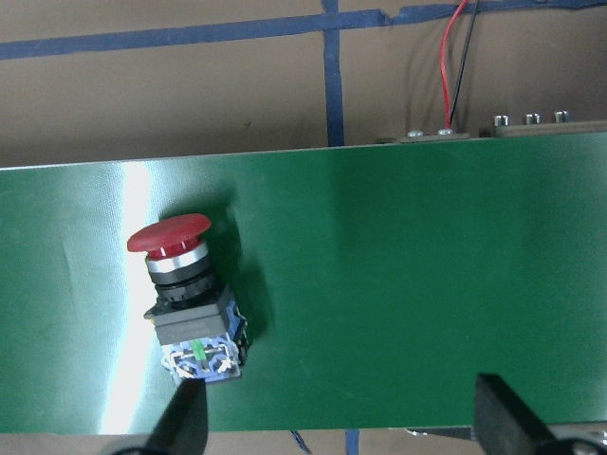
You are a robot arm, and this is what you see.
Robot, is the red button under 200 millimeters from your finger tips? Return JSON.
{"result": true}
